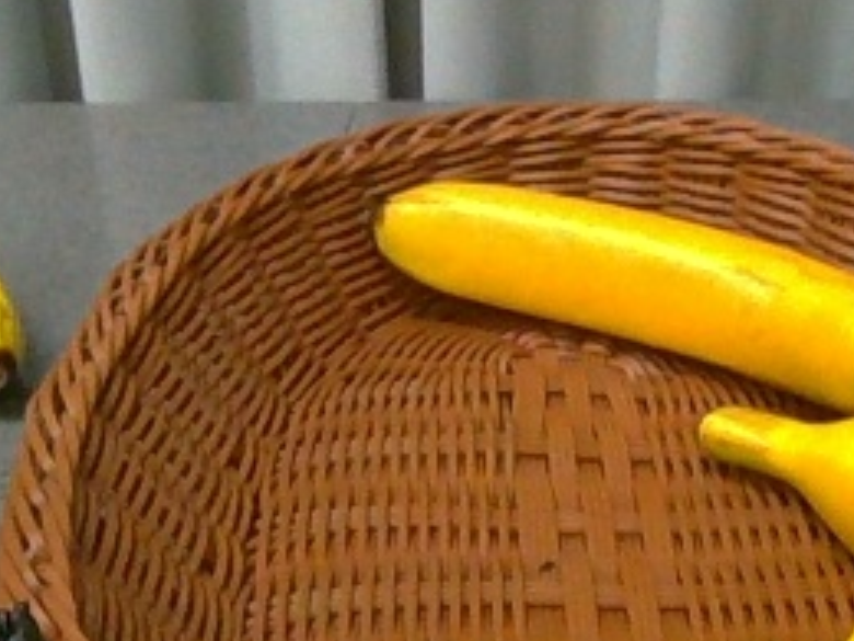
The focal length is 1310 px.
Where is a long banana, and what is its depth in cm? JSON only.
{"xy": [704, 290], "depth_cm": 38.2}
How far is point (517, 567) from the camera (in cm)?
32.7
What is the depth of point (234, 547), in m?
0.33
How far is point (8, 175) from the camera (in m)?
0.58
